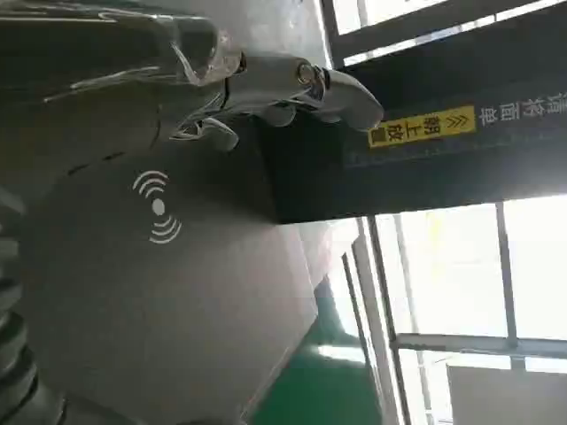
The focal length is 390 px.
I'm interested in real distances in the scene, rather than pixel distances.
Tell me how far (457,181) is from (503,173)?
0.042 m

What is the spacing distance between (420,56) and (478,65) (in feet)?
0.174

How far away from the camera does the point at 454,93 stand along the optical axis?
1.206 ft

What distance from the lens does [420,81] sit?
37.9 cm

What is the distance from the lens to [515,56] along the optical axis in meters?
0.334

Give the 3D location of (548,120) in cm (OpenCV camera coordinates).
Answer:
(23.5, -8.1, 33.9)

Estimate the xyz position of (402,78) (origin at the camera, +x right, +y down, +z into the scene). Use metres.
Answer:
(0.119, -0.134, 0.386)

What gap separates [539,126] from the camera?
1.128 ft

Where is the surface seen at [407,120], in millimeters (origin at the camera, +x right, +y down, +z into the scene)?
(128, -95, 398)

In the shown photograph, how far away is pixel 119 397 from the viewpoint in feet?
0.855

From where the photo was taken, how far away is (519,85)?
0.340 m

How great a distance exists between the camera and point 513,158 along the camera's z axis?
1.191ft

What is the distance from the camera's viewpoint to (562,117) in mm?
334

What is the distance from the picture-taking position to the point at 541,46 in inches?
12.70
